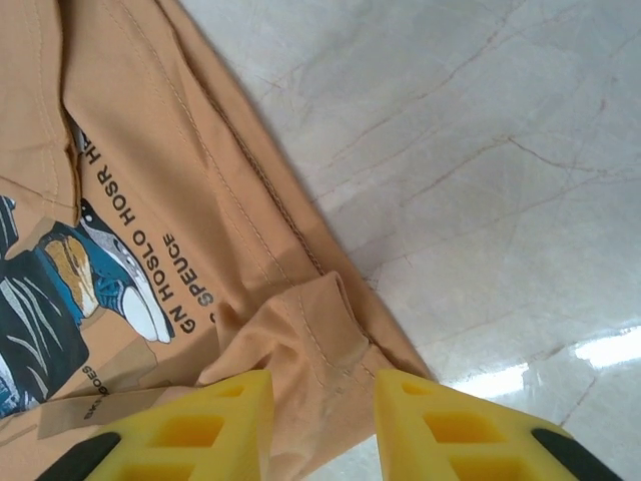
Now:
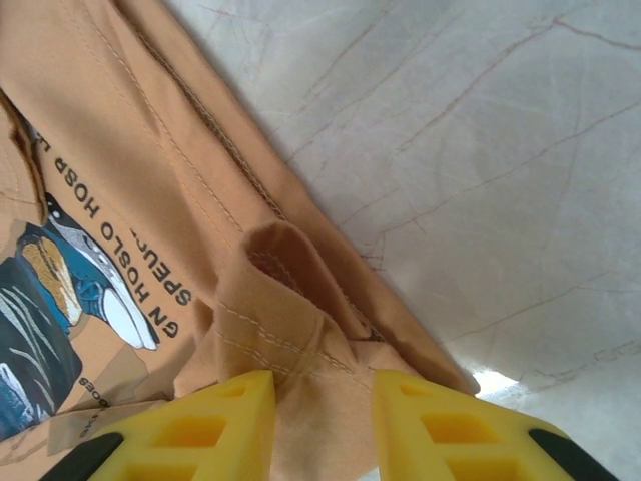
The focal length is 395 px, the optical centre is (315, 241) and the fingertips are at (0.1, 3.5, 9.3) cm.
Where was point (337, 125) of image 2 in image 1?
[354, 181]
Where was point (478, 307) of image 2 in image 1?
[444, 322]
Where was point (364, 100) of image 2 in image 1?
[377, 167]
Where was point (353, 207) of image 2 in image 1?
[359, 242]
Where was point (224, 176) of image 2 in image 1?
[260, 207]
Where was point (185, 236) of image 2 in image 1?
[219, 250]
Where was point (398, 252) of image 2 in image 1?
[390, 277]
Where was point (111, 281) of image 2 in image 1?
[135, 280]
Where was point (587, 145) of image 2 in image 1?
[523, 219]
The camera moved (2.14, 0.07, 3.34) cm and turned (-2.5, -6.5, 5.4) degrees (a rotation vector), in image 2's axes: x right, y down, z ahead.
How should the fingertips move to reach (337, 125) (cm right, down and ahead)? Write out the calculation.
In image 1: (354, 181)
Lens distortion: small
Corrected for the turn = (354, 181) rotated by (2.5, 6.5, -5.4) degrees = (394, 156)
Shift in x = 394 - 337 = 57 px
Pixels from centre = 394 - 315 = 79 px
Depth = (focal length × move right - pixels from centre × move ahead) / shift = (395 × 2.14 - 79 × 3.34) / 57 = (845.3 - 263.86) / 57 = 581.44 / 57 = 10.2 cm
Right of the camera = (x - centre x) × depth / focal length = (337 - 315) × 10.2 / 395 = 0.6 cm
Down from the camera = (y - centre y) × depth / focal length = (125 - 241) × 10.2 / 395 = -3.0 cm
Offset = (right, down, depth) - fingertips = (0.6, -3.0, 10.2) - (0.1, 3.5, 9.3) = (0.5, -6.5, 0.9) cm
Between the fingers? no
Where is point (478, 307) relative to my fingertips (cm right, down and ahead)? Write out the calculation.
In image 1: (444, 322)
Lens distortion: small
Corrected for the turn = (444, 322) rotated by (2.5, 6.5, -5.4) degrees = (501, 292)
Shift in x = 501 - 478 = 23 px
Pixels from centre = 501 - 315 = 186 px
Depth = (focal length × move right - pixels from centre × move ahead) / shift = (395 × 2.14 - 186 × 3.34) / 23 = (845.3 - 621.24) / 23 = 224.06 / 23 = 9.7 cm
Right of the camera = (x - centre x) × depth / focal length = (478 - 315) × 9.7 / 395 = 4.0 cm
Down from the camera = (y - centre y) × depth / focal length = (307 - 241) × 9.7 / 395 = 1.6 cm
Offset = (right, down, depth) - fingertips = (4.0, 1.6, 9.7) - (0.1, 3.5, 9.3) = (3.9, -1.9, 0.4) cm
Between the fingers? maybe
